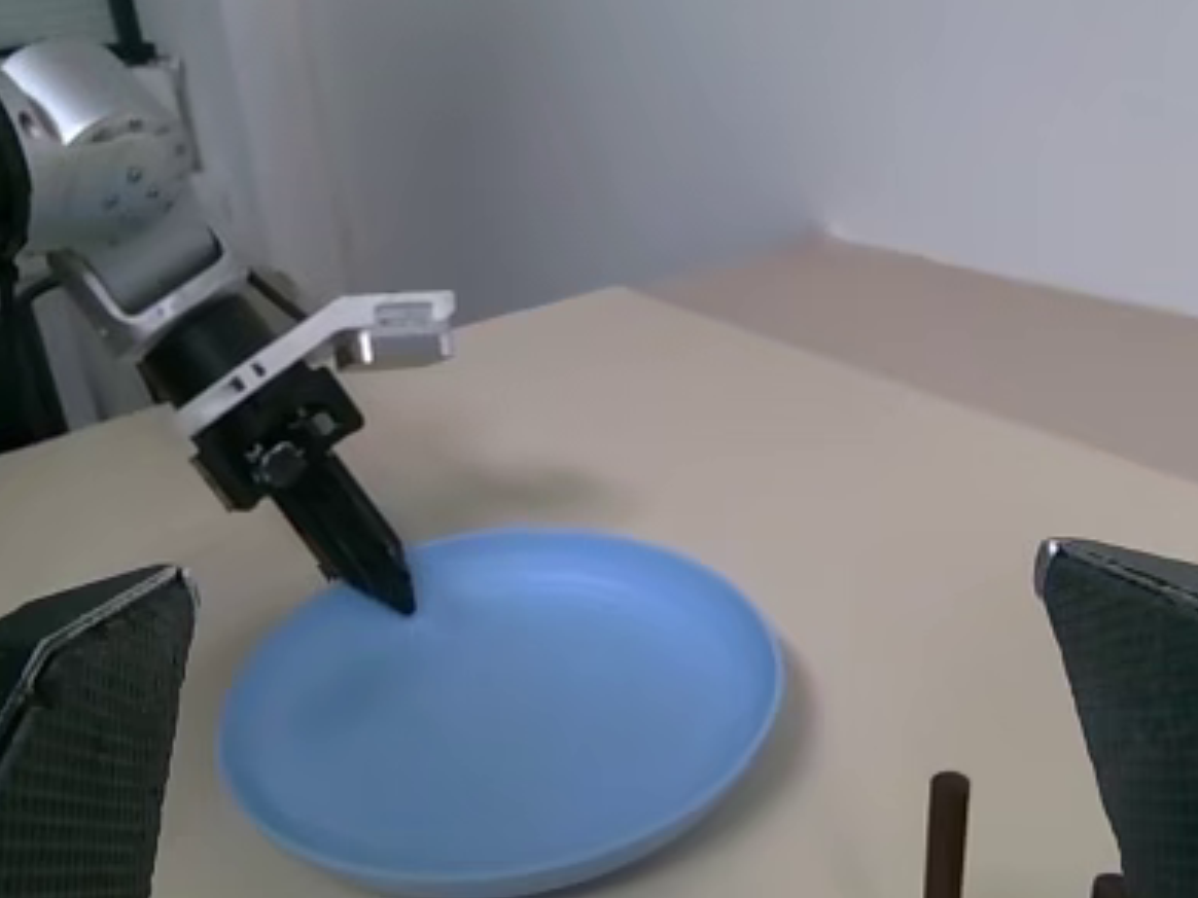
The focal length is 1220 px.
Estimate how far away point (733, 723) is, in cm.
39.8
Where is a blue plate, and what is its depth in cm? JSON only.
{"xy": [498, 745], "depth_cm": 41.5}
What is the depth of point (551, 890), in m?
0.35
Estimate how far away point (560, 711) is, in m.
0.43
